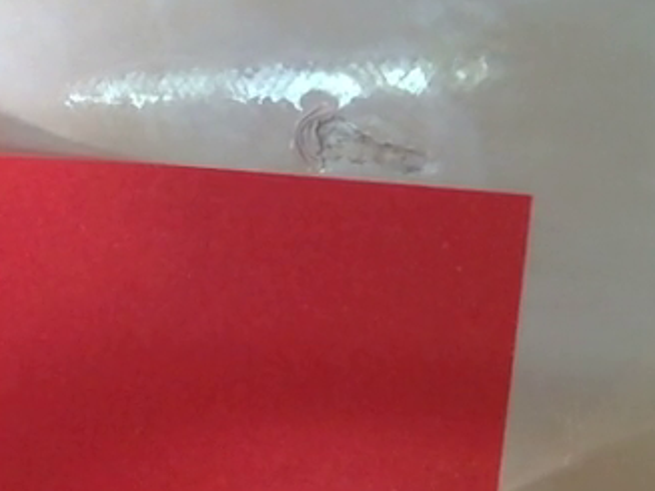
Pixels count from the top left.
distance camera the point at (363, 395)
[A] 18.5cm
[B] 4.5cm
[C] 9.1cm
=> C
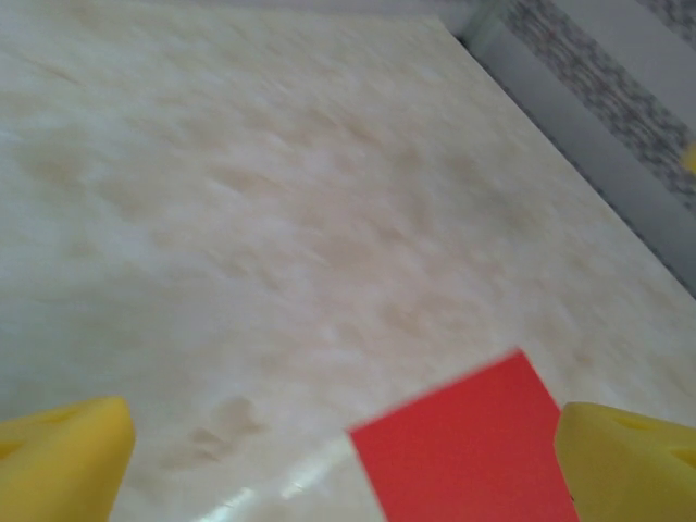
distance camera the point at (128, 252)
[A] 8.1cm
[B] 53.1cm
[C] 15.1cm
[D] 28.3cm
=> D
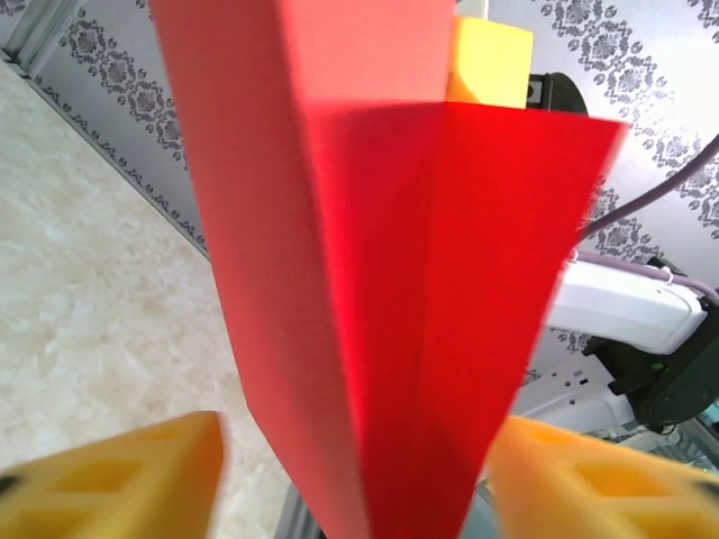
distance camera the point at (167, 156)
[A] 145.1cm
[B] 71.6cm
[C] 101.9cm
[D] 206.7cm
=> B
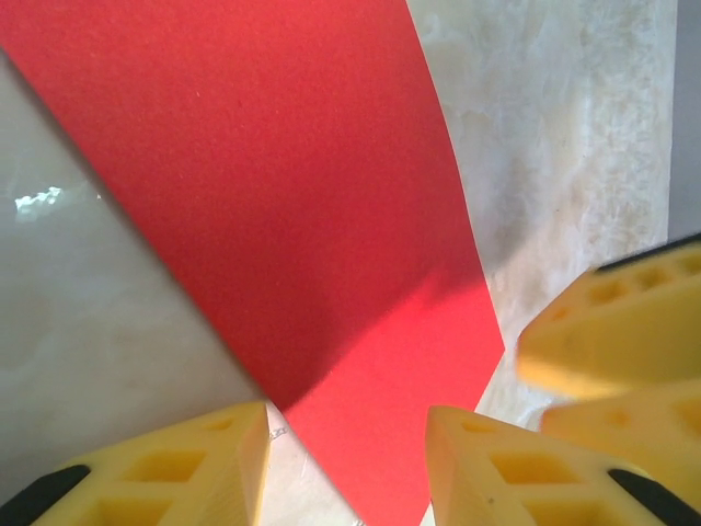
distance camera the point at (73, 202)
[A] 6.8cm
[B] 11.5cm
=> A
